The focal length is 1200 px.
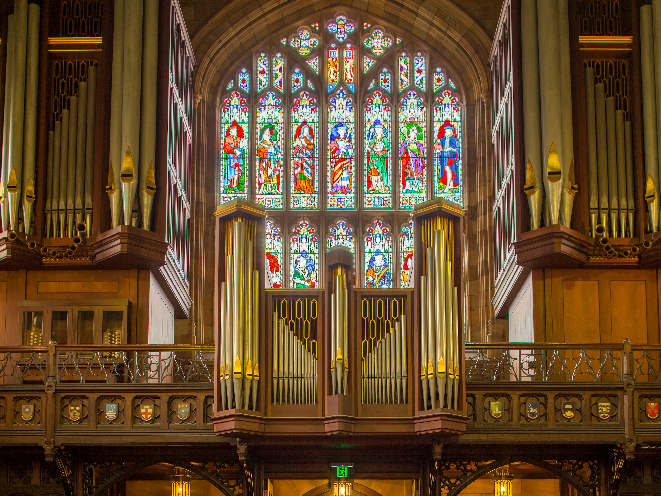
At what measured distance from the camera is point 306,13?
26702 mm

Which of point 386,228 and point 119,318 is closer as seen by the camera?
point 119,318

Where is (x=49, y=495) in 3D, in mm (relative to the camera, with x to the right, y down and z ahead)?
(-4223, 3718, 18107)

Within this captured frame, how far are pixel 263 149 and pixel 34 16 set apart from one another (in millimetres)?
6590

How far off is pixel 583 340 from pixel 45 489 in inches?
344

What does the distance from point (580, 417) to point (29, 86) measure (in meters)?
10.6

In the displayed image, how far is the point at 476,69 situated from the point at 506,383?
10214 mm

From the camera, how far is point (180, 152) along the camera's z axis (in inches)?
913

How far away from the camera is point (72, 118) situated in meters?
20.5

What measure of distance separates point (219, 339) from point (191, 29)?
35.1 ft

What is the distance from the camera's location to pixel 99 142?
20129 mm

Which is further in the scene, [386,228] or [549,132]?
[386,228]

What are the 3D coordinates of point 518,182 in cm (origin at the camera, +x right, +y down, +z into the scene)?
(312, -108, 1991)

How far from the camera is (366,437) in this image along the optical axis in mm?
16820

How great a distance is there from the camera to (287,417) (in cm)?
1678

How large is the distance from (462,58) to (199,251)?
7046 mm

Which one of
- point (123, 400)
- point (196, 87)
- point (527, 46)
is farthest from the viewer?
point (196, 87)

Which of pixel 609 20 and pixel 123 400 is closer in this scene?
pixel 123 400

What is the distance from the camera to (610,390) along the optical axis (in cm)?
1739

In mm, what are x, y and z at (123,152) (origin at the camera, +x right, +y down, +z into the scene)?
(-3408, -1575, 19877)

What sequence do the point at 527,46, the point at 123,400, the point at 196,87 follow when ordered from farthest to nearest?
the point at 196,87 > the point at 527,46 > the point at 123,400

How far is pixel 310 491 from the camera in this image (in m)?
20.0

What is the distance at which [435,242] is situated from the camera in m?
17.2
